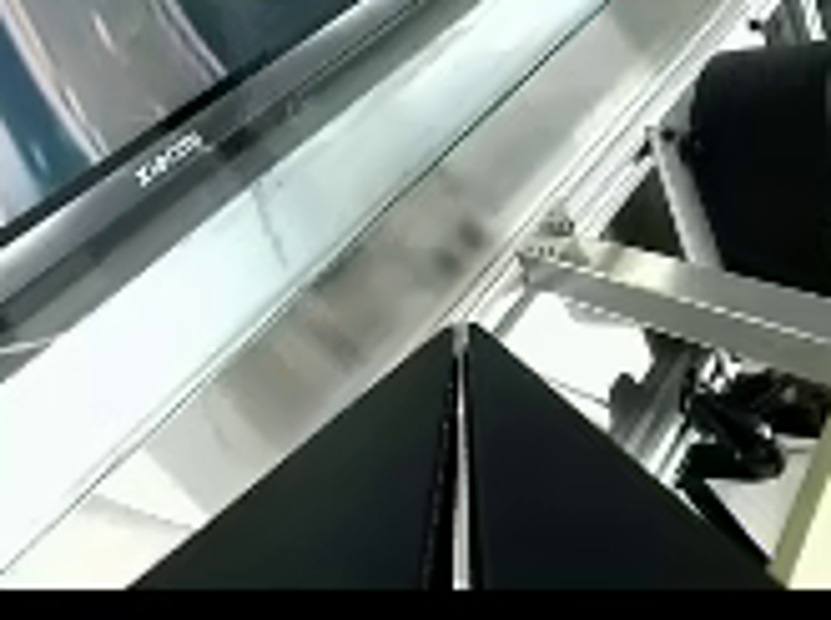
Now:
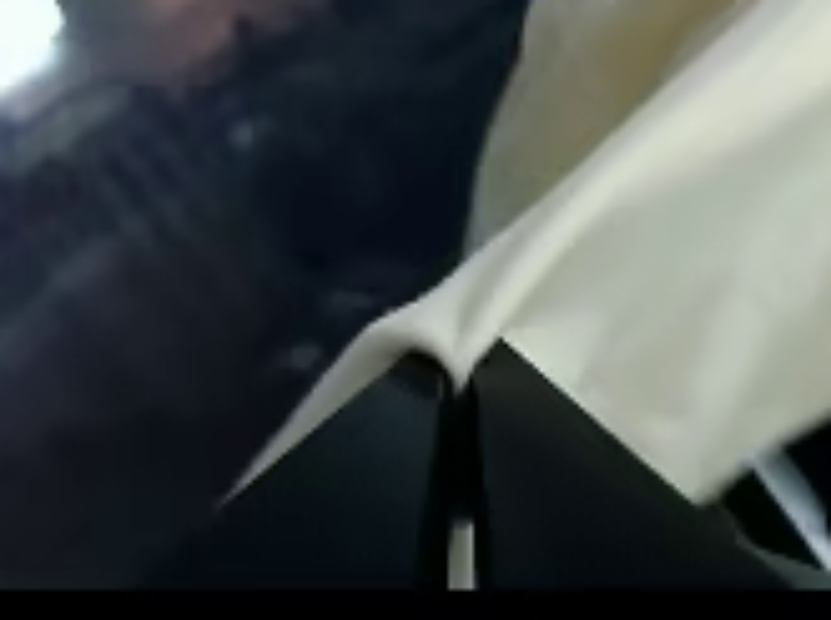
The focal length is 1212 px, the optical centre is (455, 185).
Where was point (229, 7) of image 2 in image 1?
out of view
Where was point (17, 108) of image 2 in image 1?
out of view
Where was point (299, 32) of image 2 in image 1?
out of view
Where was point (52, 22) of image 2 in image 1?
out of view
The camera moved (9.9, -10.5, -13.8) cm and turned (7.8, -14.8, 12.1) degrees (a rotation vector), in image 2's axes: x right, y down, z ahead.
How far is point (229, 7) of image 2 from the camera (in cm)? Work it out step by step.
Same point in image 1: out of view, so can't triangulate
Estimated depth ≈ 61.2 cm
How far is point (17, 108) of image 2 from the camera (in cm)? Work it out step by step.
Same point in image 1: out of view, so can't triangulate
Estimated depth ≈ 52.6 cm
